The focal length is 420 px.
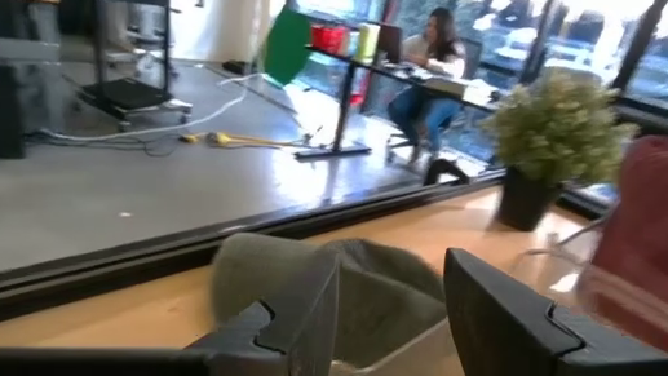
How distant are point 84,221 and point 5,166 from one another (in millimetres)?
734

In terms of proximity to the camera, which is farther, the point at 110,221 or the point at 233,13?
the point at 233,13

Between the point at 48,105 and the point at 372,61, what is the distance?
202.6cm

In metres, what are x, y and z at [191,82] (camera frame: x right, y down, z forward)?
(-1.398, -1.043, 4.188)

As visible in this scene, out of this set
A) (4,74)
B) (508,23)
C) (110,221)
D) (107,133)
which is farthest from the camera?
(508,23)

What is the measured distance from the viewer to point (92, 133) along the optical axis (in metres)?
2.819

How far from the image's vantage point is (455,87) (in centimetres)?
223.2

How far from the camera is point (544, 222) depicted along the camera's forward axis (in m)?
0.653

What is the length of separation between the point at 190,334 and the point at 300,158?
278.3 cm

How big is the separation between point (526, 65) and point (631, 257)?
3397mm

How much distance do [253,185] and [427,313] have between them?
2366mm

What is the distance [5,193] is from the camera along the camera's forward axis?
2.024 m

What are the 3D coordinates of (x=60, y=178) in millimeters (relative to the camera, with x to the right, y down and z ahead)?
(-1441, -47, 2228)

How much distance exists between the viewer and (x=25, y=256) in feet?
5.394

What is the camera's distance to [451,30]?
325.4 cm

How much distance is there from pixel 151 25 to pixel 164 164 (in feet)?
5.016

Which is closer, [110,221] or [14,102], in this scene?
[110,221]

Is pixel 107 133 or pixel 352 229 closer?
pixel 352 229

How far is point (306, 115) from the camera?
153.81 inches

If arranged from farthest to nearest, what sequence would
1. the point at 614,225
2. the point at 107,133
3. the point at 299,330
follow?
the point at 107,133
the point at 614,225
the point at 299,330

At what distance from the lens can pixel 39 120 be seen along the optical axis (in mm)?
2605

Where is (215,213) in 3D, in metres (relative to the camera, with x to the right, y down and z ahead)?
(-0.616, 0.135, 2.188)

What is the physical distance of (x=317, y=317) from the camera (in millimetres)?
78
